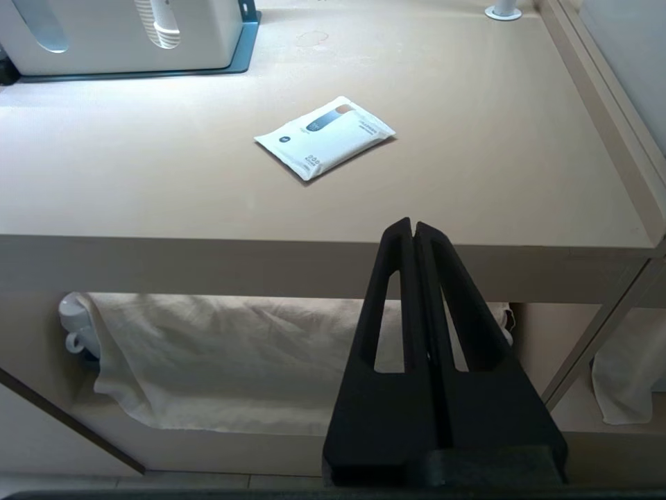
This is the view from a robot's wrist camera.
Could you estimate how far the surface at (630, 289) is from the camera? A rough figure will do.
43cm
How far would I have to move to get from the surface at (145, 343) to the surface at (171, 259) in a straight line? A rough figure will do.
42cm
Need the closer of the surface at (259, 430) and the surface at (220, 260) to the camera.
The surface at (220, 260)
